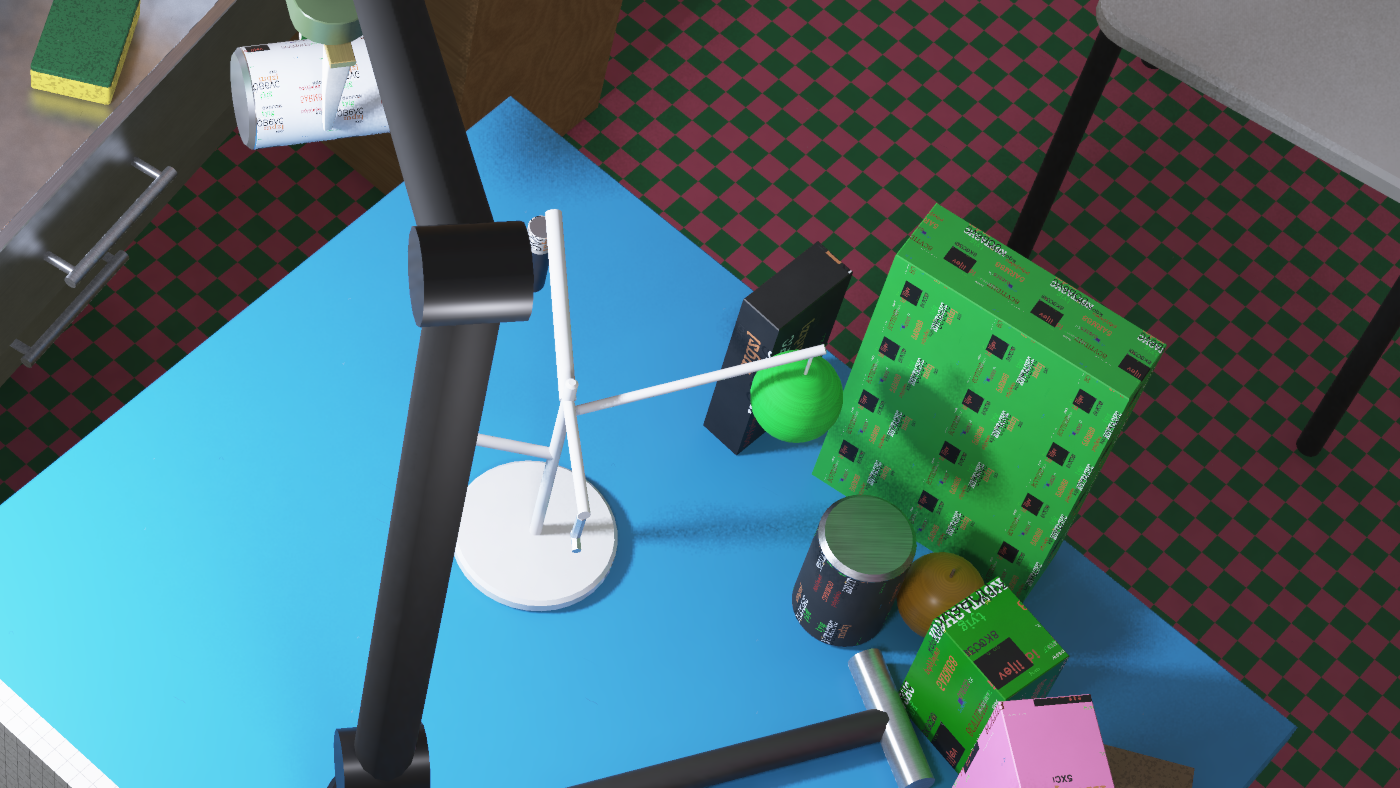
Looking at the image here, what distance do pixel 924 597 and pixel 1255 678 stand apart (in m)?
1.03

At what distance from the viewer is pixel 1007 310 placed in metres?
2.21

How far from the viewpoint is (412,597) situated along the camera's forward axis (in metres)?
1.94

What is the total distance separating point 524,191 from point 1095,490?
1029mm

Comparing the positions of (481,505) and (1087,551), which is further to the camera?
(1087,551)

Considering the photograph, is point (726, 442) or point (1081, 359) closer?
point (1081, 359)

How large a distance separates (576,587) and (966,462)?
305mm

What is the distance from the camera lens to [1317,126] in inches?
122.14

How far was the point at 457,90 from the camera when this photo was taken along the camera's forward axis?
10.510 feet

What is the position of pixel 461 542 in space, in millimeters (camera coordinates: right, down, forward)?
(-179, 111, 2368)

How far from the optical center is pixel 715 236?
3.48m

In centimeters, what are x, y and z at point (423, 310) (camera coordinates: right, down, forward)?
(-14.5, -4.4, 166.3)

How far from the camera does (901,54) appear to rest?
144.30 inches

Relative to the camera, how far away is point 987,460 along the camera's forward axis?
7.632 feet

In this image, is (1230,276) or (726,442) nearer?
(726,442)

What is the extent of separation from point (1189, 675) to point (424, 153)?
3.054 feet

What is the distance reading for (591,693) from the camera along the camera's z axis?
2.33 metres
